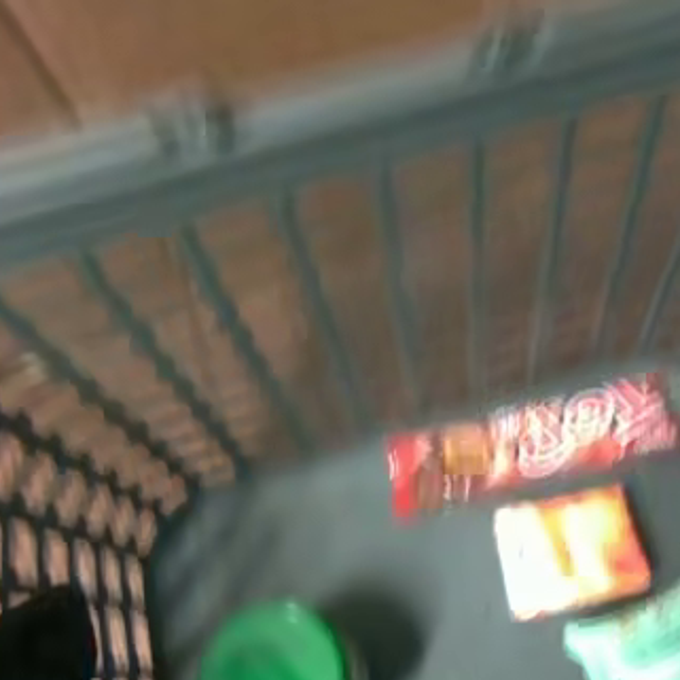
How far to the left or right of where the gripper is pointing is the pale green bag located at (661, 661)? Report lengths in inches. Format: JSON Count right as positive.
Answer: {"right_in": 4.8}
Does reaching the grey basket located at (365, 130) mean moving the hand left or right? Format: JSON
Answer: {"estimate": "left"}
For the fingertips, which is closer: the green round lid located at (274, 676) or the orange packet located at (573, 553)? Format: JSON
Answer: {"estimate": "green round lid"}
Q: lateral offset of the red packet located at (530, 441) from the end effector's fingertips. Report lengths in inches. Format: JSON Count right as positive.
Answer: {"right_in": 2.7}
From the gripper's perspective, how far above or below its aim is the pale green bag located at (661, 661)? Report lengths in inches. Format: JSON Use signs: + is down.
Answer: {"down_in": 7.9}
depth of the red packet located at (530, 441)
Report lengths in inches. Format: JSON
Answer: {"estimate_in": 16.0}
Would the grey basket located at (365, 130) remain out ahead of the end effector after it moves 5.3 in forward? Format: JSON
Answer: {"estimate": true}
